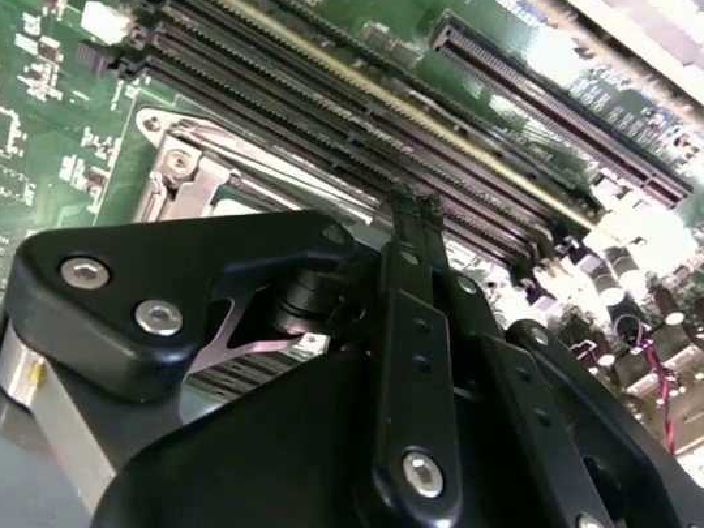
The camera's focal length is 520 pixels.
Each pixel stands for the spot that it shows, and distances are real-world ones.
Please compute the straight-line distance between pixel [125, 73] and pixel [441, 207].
9.4 cm
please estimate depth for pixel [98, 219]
18.2 cm
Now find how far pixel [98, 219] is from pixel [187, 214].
3.8 cm
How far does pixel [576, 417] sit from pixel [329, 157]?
9.8 cm
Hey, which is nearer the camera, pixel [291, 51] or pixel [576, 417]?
pixel [576, 417]
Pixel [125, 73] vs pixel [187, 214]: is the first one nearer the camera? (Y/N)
Y
